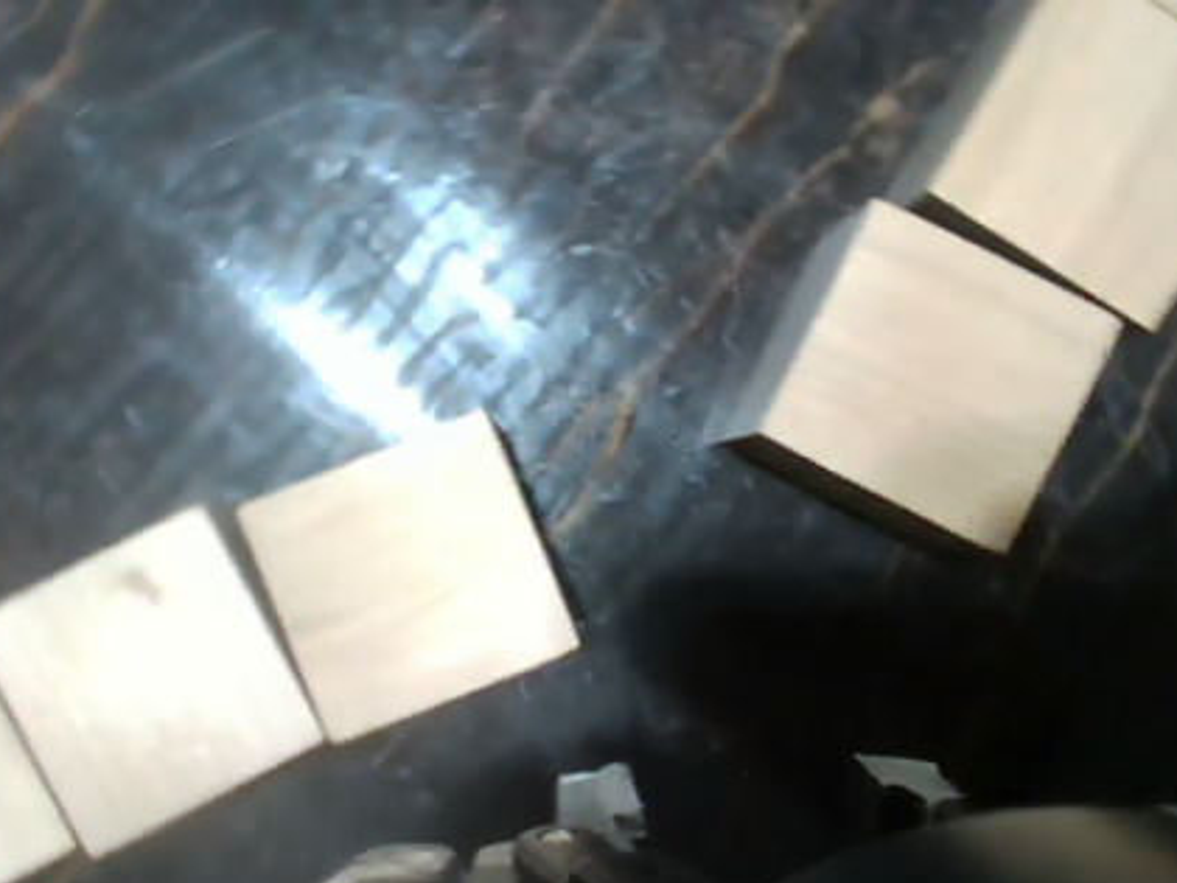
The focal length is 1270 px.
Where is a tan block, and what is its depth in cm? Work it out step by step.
Location: (149, 688)
Edges: (84, 562), (209, 800)
Size in the image = √((209 − 84)² + (800 − 562)²) = 269 px
Physical size ≈ 4.9 cm
Depth = focal length × physical size / size in the image = 1270 × 4.9 / 269 = 23.1 cm
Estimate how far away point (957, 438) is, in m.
0.233
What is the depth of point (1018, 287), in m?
0.232
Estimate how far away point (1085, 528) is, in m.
0.283
